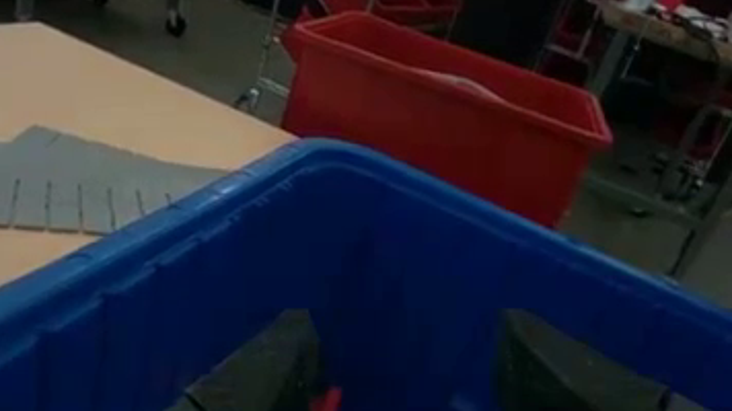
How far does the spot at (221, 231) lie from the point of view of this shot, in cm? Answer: Roughly 32.5 cm
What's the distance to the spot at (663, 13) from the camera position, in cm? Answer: Roughly 247.0 cm
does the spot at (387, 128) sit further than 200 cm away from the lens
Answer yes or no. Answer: No
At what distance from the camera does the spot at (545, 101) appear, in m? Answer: Roughly 1.407 m
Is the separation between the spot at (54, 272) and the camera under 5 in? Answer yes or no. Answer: No
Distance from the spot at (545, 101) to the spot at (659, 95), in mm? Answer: Roughly 2844 mm
